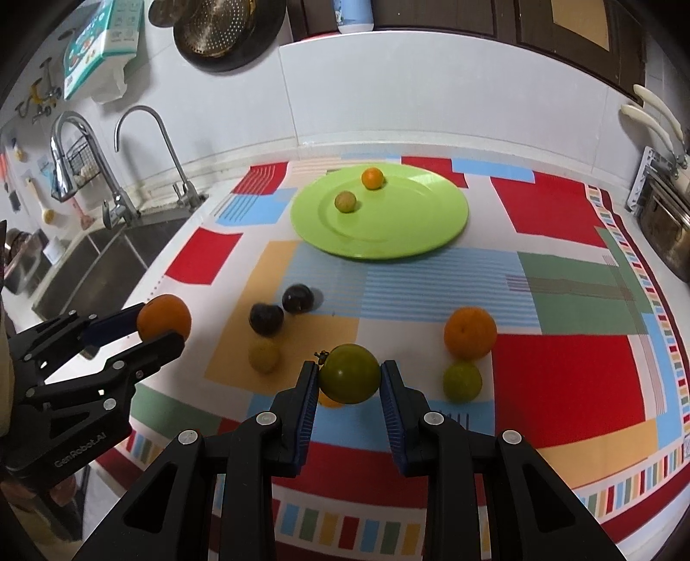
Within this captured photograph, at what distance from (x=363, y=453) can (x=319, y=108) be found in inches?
19.03

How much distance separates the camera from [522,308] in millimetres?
211

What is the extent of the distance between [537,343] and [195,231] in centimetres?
44.0

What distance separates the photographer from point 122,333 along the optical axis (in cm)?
13.6

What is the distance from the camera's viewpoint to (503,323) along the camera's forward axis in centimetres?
20.4

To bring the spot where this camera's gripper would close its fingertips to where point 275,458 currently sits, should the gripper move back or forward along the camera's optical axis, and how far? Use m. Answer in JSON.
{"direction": "back", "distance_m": 0.064}

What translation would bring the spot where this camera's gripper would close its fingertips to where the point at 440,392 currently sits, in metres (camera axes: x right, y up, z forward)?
(0.065, -0.033, 0.047)

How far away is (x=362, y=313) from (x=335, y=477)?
135 mm

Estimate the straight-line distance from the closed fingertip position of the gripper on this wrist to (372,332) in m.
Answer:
0.089

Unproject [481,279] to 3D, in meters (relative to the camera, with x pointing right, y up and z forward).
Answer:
(0.129, 0.017, 0.238)

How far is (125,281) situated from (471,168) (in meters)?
0.758

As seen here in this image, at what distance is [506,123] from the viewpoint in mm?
319

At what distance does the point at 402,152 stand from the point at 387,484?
1.489 ft

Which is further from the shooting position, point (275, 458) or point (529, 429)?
point (529, 429)

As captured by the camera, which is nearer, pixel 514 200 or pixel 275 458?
pixel 275 458

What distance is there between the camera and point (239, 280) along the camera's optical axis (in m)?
0.276

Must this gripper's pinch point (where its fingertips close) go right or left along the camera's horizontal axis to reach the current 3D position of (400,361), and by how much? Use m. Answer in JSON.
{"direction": "right", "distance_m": 0.038}

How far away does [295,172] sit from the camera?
0.429m

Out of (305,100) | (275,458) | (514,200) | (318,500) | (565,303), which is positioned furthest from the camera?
(305,100)

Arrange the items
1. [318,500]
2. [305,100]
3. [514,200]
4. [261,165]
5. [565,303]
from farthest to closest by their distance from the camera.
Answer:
1. [261,165]
2. [305,100]
3. [514,200]
4. [565,303]
5. [318,500]

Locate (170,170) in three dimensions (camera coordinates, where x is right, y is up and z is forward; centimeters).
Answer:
(-44.7, 31.5, 49.8)

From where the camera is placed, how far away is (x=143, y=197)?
551mm

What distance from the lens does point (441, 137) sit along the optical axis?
37.3cm

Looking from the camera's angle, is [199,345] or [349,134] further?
[349,134]

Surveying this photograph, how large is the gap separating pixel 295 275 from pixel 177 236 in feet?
0.872

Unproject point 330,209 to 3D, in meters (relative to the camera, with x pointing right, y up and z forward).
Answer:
(-0.023, 0.113, 0.331)

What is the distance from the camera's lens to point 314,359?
0.206 m
